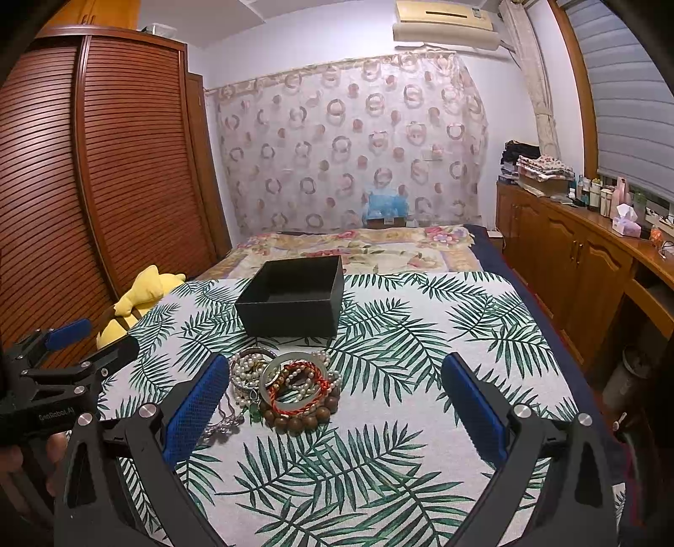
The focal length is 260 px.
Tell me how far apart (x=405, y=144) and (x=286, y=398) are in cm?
210.0

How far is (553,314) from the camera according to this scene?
3.683ft

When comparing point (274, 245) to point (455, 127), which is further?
point (455, 127)

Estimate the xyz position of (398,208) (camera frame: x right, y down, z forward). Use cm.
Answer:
(51.5, -61.6, 201.0)

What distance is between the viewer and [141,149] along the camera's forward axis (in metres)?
0.817

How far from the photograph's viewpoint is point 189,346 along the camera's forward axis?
340mm

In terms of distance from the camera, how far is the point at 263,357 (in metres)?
0.297

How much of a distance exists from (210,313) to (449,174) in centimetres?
206.0

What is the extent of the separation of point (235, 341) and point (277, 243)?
1.241m

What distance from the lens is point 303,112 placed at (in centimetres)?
181.2

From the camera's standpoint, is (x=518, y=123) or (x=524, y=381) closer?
(x=524, y=381)

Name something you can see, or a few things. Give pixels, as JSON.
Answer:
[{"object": "box", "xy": [295, 295]}]

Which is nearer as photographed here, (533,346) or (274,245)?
(533,346)

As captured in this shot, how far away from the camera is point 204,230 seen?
4.457 ft

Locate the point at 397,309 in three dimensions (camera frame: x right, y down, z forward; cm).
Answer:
(8.8, 3.5, 35.9)

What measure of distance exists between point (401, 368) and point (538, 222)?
1.632m

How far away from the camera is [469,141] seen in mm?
1662

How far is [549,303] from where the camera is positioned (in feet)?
3.858
